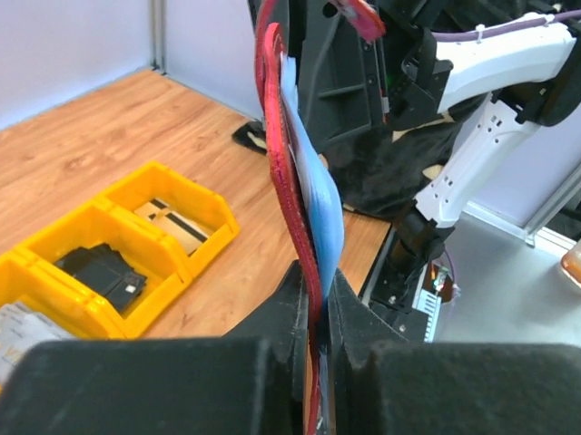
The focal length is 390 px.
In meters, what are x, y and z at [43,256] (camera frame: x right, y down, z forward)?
(-0.321, 0.050, 0.534)

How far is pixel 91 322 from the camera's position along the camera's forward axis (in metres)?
0.475

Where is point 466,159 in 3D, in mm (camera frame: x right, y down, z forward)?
(248, -83, 534)

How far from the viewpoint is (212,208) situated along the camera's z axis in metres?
0.640

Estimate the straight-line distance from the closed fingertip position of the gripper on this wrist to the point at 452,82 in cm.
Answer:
28.7

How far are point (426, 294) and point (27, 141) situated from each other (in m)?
0.768

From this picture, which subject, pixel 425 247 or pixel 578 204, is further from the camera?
pixel 578 204

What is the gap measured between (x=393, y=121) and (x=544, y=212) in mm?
684

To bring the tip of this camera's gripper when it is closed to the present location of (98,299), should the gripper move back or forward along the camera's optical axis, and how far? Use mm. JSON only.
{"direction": "forward", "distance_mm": 324}

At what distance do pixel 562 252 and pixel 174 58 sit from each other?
1.064 meters

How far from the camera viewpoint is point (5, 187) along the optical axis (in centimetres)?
66.1

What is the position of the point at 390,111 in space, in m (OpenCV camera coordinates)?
(0.085, -0.090, 0.324)

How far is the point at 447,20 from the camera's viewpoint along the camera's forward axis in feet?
1.747

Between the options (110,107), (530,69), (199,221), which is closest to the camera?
(530,69)

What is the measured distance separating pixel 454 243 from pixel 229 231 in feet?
1.526

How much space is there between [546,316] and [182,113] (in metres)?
0.866

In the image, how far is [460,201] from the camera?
56.3cm

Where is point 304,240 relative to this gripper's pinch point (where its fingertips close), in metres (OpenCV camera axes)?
(-0.008, -0.014, -0.049)

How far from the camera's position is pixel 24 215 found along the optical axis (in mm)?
631

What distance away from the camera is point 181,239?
2.094ft

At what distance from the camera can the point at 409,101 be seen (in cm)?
32.1

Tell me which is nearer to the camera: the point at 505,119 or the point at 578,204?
the point at 505,119

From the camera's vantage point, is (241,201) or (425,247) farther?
(241,201)

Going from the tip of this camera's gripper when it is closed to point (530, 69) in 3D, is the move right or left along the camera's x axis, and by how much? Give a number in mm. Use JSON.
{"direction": "right", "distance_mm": 242}

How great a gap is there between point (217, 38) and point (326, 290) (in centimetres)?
97.9

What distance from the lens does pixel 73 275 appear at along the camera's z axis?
54.5 centimetres

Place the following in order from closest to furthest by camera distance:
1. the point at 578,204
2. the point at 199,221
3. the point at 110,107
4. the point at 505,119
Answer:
the point at 505,119 → the point at 199,221 → the point at 110,107 → the point at 578,204
